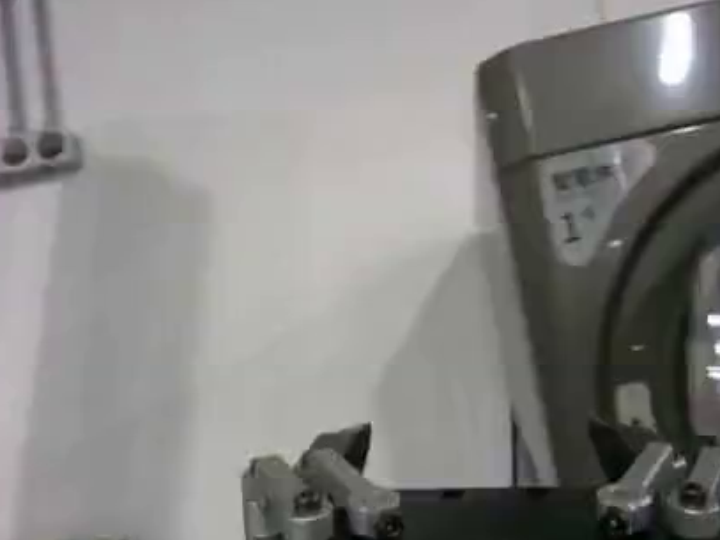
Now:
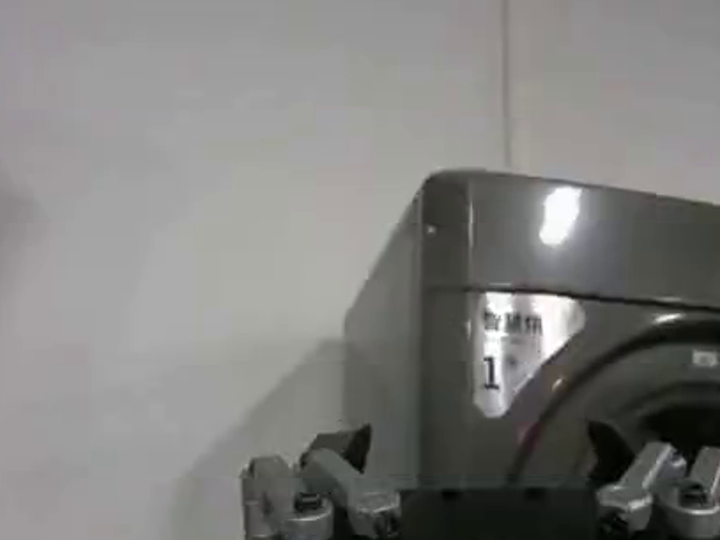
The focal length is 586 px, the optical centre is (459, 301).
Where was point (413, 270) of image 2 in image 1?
[486, 156]
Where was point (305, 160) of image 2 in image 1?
[400, 78]
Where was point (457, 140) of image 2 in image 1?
[539, 4]
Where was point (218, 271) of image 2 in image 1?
[357, 204]
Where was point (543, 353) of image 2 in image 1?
[620, 195]
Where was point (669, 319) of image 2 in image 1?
out of view
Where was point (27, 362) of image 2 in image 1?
[242, 317]
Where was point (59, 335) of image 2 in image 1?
[256, 291]
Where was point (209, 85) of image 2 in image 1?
[300, 39]
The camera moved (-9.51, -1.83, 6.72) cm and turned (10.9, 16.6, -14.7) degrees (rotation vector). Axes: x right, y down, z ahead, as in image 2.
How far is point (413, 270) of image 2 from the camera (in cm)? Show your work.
Match in image 1: (486, 156)
Lens distortion: small
With the camera's turn undone = (486, 156) rotated by (-10.9, -16.6, 14.7) degrees = (338, 258)
Shift in x = 338 - 413 = -75 px
Pixels from centre = 338 - 459 = -121 px
Depth = (focal length * move right - pixels from centre * move ahead) / shift = (586 * (-9.51) - (-121) * 6.72) / (-75) = (-5572.86 - (-813.12)) / (-75) = -4759.74 / (-75) = 63.5 cm
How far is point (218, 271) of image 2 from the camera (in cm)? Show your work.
Match in image 1: (357, 204)
Lens distortion: small
With the camera's turn undone = (357, 204) rotated by (-10.9, -16.6, 14.7) degrees = (189, 265)
Shift in x = 189 - 218 = -29 px
Pixels from centre = 189 - 459 = -270 px
Depth = (focal length * move right - pixels from centre * move ahead) / shift = (586 * (-9.51) - (-270) * 6.72) / (-29) = (-5572.86 - (-1814.4)) / (-29) = -3758.46 / (-29) = 129.6 cm
